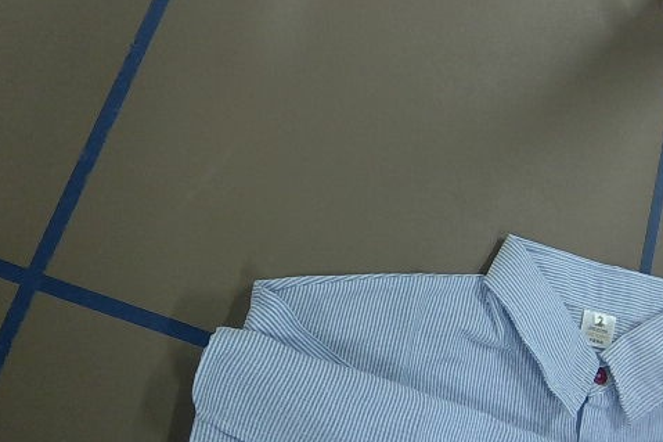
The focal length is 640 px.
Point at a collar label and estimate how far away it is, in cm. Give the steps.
Location: (597, 324)
Edge pixels: (594, 346), (600, 312)
Apparent size = sqrt((600 - 594)^2 + (346 - 312)^2) = 35 px
Real size: about 2.5 cm
Distance from the camera = focal length * real size / apparent size = 640 * 2.5 / 35 = 45.7 cm
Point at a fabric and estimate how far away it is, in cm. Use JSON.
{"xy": [420, 410], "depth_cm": 41.1}
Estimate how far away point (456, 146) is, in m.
0.461
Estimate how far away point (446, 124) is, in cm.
46.2
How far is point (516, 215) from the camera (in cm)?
46.2
